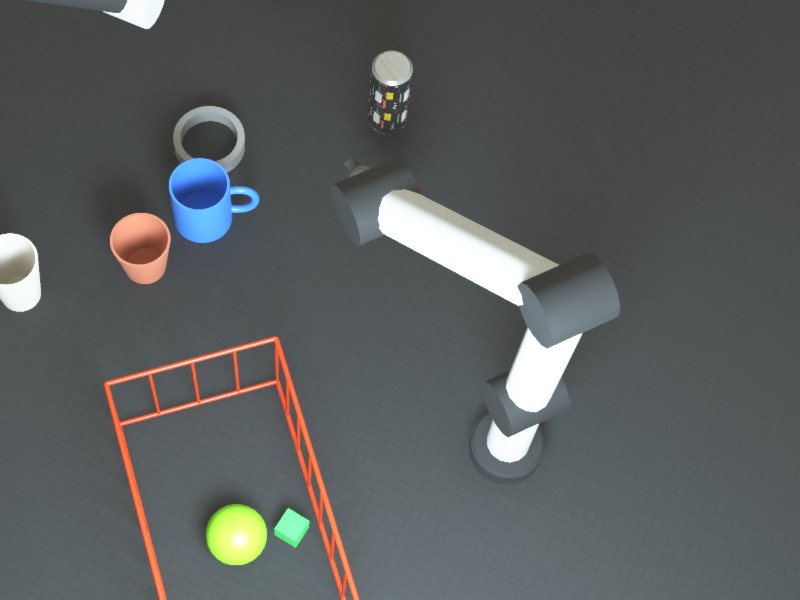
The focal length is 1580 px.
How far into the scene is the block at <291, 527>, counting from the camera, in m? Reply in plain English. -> That's 1.88m.
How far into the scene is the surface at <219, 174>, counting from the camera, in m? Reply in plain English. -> That's 2.02m.
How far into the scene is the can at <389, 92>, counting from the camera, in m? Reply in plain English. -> That's 2.04m.
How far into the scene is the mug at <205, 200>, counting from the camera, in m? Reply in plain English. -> That's 2.08m.
